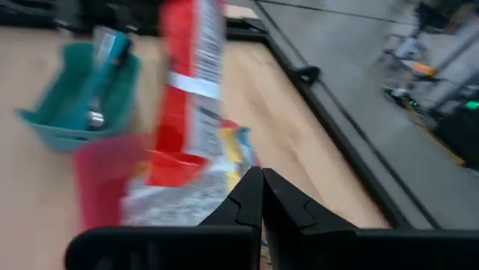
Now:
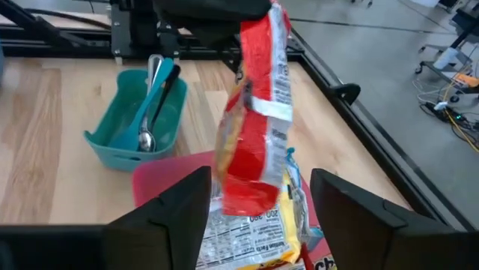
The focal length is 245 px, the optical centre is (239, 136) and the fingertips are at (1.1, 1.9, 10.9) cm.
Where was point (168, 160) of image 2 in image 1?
[118, 139]
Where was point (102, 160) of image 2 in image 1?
[42, 140]
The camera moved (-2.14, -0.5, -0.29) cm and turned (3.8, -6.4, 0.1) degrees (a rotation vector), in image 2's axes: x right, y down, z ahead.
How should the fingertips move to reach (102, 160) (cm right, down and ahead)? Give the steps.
In image 1: (42, 140)
Lens distortion: small
Corrected for the turn = (42, 140) rotated by (-3.8, 6.4, -0.1) degrees = (83, 156)
Shift in x = 83 - 102 = -19 px
Pixels from centre = 83 - 239 = -156 px
Depth = (focal length * move right - pixels from centre * move ahead) / shift = (245 * (-2.14) - (-156) * (-0.29)) / (-19) = (-524.3 - 45.24) / (-19) = -569.54 / (-19) = 30.0 cm
Right of the camera = (x - centre x) * depth / focal length = (102 - 239) * 30.0 / 245 = -16.8 cm
Down from the camera = (y - centre y) * depth / focal length = (160 - 136) * 30.0 / 245 = 2.9 cm
From the fingertips = (right, down, depth) - fingertips = (-16.8, 2.9, 30.0) - (1.1, 1.9, 10.9) = (-17.9, 1.0, 19.1) cm
Between the fingers? no
